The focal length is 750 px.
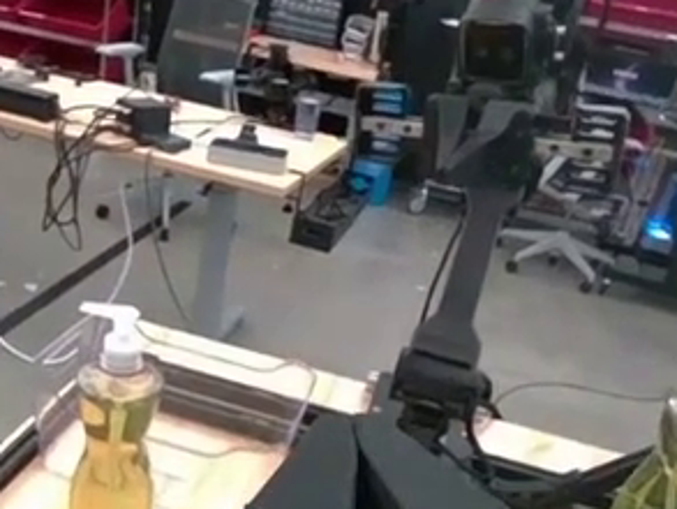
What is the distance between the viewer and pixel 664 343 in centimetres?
359.9

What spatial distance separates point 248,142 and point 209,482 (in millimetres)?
1545

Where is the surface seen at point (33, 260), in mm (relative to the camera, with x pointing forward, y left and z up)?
(3025, 1265, -24)

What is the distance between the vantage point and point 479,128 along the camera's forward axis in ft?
1.627

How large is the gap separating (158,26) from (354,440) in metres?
5.334

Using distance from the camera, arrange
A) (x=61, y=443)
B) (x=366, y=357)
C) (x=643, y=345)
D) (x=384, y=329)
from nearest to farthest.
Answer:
(x=61, y=443), (x=366, y=357), (x=384, y=329), (x=643, y=345)

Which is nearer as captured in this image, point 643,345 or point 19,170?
point 643,345

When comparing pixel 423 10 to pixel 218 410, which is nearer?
pixel 218 410

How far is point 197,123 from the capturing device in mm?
2357

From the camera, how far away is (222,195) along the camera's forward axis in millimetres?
2546

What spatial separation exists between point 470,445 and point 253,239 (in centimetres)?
297.6

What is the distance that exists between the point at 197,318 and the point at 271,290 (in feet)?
1.995

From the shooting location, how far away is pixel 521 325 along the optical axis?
136.82 inches

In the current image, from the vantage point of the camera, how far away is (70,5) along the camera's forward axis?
4868 millimetres

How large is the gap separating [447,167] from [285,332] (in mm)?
2442

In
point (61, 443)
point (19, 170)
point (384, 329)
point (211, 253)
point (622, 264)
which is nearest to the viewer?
point (61, 443)

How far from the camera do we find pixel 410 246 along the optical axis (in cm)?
408.6

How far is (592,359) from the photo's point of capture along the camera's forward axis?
3.279 meters

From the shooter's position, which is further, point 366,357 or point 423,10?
point 423,10

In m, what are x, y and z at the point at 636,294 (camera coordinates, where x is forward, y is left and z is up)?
(4.136, -1.598, -0.227)

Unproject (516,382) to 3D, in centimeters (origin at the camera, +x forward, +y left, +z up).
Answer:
(293.9, -68.9, -50.5)

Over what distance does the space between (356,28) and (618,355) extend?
244.5 cm

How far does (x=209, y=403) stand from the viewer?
840mm
